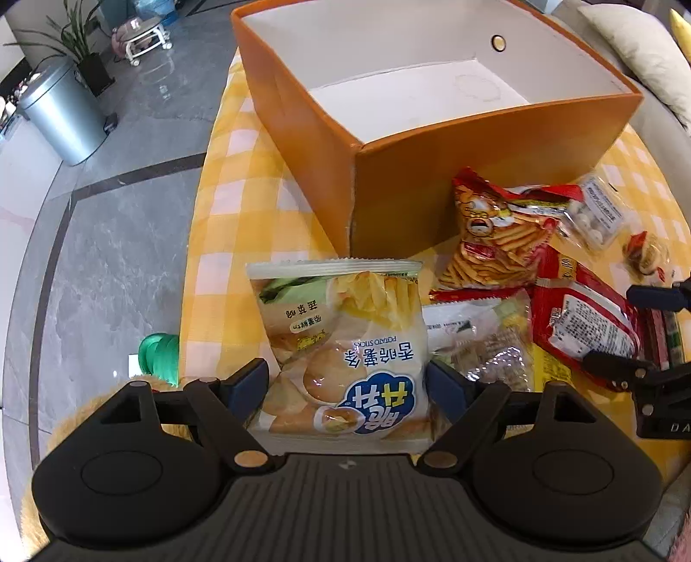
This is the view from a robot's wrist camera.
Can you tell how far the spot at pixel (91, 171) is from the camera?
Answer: Approximately 796 mm
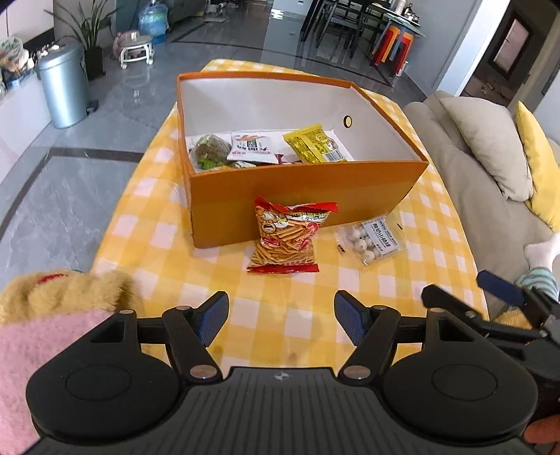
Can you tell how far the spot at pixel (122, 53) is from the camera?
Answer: Approximately 1185 mm
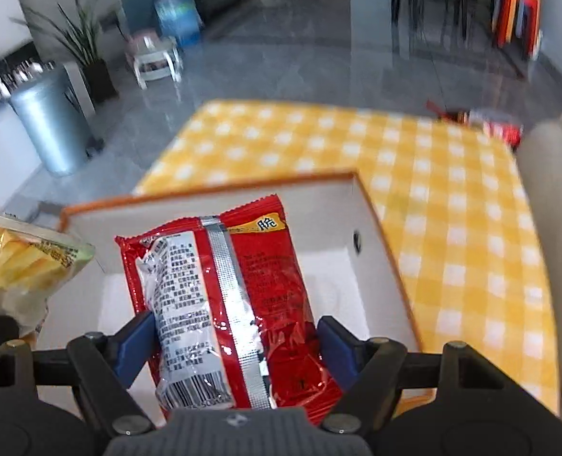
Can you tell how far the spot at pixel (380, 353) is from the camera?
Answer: Approximately 90 mm
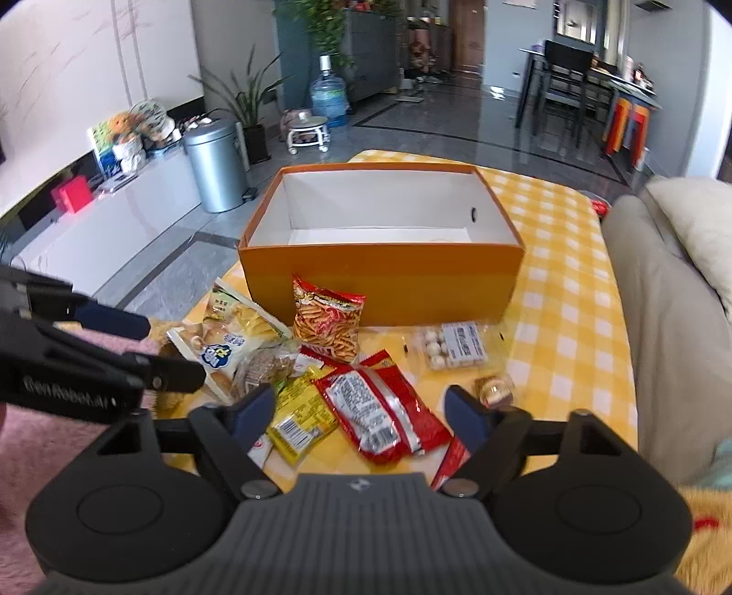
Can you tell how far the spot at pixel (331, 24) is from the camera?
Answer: Approximately 1929 mm
